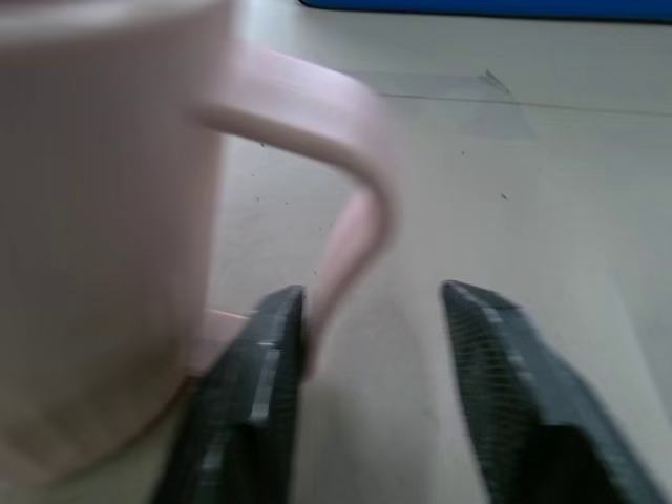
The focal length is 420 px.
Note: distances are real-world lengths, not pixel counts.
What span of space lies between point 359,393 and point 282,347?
0.040 m

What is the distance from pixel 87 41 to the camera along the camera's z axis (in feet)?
0.200

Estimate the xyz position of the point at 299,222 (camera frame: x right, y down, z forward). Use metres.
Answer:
(-0.010, -0.010, 0.140)

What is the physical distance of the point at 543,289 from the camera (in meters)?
0.133

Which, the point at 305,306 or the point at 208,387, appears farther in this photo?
the point at 305,306

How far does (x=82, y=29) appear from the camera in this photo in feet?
0.201

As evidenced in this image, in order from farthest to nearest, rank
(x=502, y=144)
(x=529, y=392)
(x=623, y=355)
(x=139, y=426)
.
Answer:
(x=502, y=144) > (x=623, y=355) > (x=139, y=426) > (x=529, y=392)

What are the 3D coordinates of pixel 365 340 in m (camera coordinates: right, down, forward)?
(0.010, 0.024, 0.113)

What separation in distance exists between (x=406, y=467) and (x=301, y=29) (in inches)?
9.88

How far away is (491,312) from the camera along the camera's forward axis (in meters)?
0.075

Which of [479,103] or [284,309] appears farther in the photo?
[479,103]

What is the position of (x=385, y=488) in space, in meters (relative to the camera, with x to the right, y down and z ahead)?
(0.012, 0.053, 0.092)

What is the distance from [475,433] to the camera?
7.9 cm

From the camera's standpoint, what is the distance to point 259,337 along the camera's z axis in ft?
0.236

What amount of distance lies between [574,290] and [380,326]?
0.225ft

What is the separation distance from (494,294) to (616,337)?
0.068 meters

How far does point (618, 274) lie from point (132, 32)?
156 mm

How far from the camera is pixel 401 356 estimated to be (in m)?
0.111

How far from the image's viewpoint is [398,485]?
0.302 feet

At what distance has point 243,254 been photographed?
13.2 centimetres

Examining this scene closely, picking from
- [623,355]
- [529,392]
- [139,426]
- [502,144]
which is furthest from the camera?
[502,144]

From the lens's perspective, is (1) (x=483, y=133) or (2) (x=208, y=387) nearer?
(2) (x=208, y=387)

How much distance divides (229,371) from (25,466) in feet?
0.174
